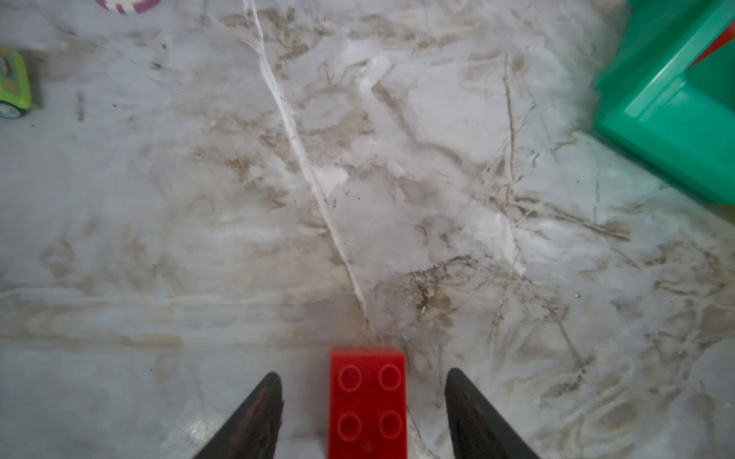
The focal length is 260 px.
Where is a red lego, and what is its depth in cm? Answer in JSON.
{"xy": [368, 370], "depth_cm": 10.6}
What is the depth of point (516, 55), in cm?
17.9
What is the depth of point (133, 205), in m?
0.13
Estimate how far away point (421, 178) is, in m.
0.15
